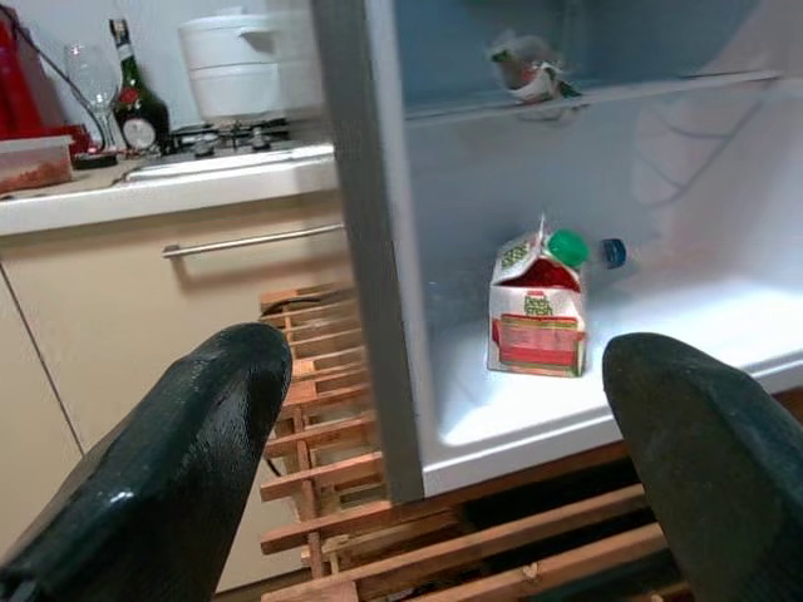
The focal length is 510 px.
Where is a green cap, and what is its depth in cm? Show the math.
Pixel: (567, 247)
Edges: (554, 233), (582, 261)
Size in the image = sqrt((582 - 554)^2 + (261 - 233)^2) = 40 px
Actual size ≈ 2.8 cm
Depth = focal length * actual size / size in the image = 510 * 2.8 / 40 = 35.7 cm
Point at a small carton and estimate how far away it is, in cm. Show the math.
Pixel: (536, 307)
Edges: (536, 373), (539, 230)
Size in the image = sqrt((539 - 536)^2 + (373 - 230)^2) = 143 px
Actual size ≈ 10.5 cm
Depth = focal length * actual size / size in the image = 510 * 10.5 / 143 = 37.4 cm
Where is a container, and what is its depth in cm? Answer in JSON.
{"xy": [34, 163], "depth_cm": 67.1}
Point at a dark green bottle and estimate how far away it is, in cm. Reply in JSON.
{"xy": [141, 112], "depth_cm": 96.9}
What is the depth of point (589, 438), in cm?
34.2
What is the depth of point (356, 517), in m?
0.33
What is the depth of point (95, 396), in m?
0.70
